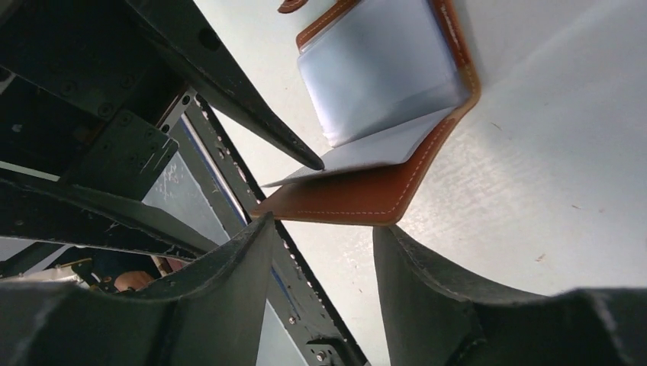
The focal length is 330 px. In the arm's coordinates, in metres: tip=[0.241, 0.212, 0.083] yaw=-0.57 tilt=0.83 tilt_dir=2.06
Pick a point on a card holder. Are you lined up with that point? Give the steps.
Card holder: pixel (358, 194)
Going straight down, the gripper lands at: (409, 166)
Error right in the image ≈ 0.018 m (measured in the arm's xy plane; from this camera angle, the point appears left of the landing spot)
Error up in the image ≈ 0.021 m (measured in the arm's xy plane; from this camera angle, the point appears below the landing spot)
Image right, in the arm's axes = (cos(yaw), sin(yaw)) = (cos(-0.57), sin(-0.57)) = (0.842, -0.540)
Image up, in the arm's axes = (-sin(yaw), cos(yaw)) = (0.540, 0.842)
Move = error right * image right + error up * image up = 0.018 * (0.842, -0.540) + 0.021 * (0.540, 0.842) = (0.026, 0.008) m
New position = tip + move = (0.241, 0.212) + (0.026, 0.008) = (0.267, 0.220) m
Length of the move = sqrt(0.026^2 + 0.008^2) = 0.027 m
Lined up (within 0.02 m)? 0.027 >= 0.02, so no
